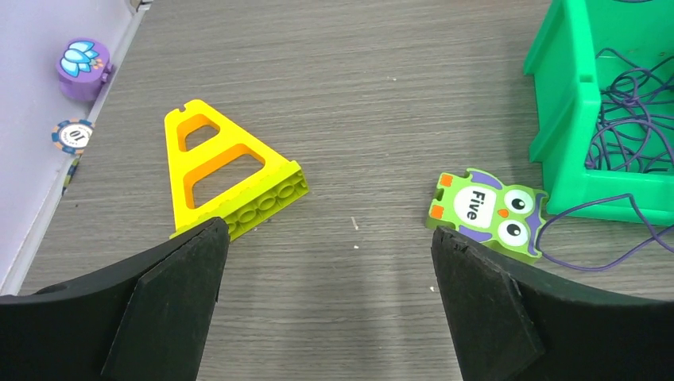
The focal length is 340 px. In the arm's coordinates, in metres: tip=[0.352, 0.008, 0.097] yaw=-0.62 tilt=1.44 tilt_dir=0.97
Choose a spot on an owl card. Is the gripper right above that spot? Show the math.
Owl card: pixel (490, 209)
Spot straight below the gripper: (347, 289)
Gap right in the image ≈ 0.094 m
Gap up in the image ≈ 0.041 m
Image right, in the arm's axes = (cos(yaw), sin(yaw)) = (cos(-0.62), sin(-0.62)) = (0.814, -0.581)
Image up, in the arm's axes = (-sin(yaw), cos(yaw)) = (0.581, 0.814)
Move = gap right * image right + gap up * image up = 0.094 * (0.814, -0.581) + 0.041 * (0.581, 0.814) = (0.100, -0.021) m
New position = tip + move = (0.352, 0.008) + (0.100, -0.021) = (0.452, -0.013) m
Length of the move = sqrt(0.100^2 + (-0.021)^2) = 0.102 m
Lined up (within 0.02 m)? 0.102 >= 0.02, so no
